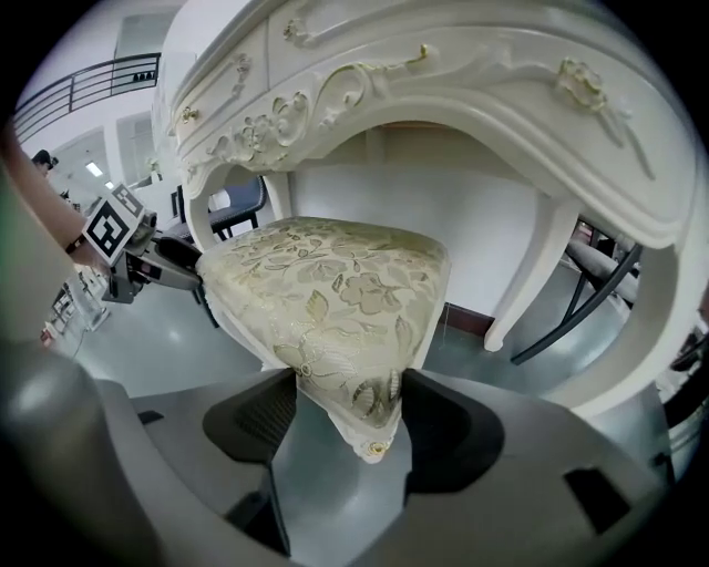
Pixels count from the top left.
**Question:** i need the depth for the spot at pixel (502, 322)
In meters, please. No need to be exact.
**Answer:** about 0.44 meters

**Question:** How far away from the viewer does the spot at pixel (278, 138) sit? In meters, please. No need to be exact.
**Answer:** about 0.13 meters

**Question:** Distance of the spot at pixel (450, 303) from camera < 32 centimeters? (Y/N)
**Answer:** N

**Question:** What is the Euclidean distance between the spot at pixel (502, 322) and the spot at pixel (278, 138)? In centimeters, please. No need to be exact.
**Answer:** about 70 centimeters

